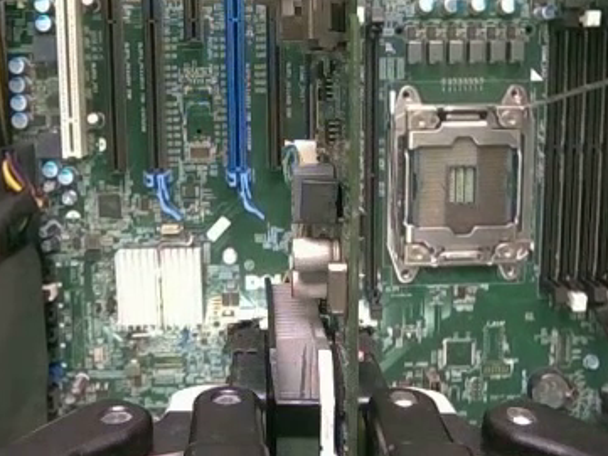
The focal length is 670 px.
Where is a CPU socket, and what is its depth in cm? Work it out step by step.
Location: (460, 169)
Opposite edges: (460, 105), (460, 265)
Size in the image = 265 - 105 = 160 px
Physical size: about 8.3 cm
Distance = focal length * physical size / size in the image = 670 * 8.3 / 160 = 34.8 cm
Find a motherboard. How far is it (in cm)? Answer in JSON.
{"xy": [169, 105], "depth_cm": 33.7}
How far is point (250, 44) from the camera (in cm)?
33.3
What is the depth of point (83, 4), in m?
0.33
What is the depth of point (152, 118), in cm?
33.7
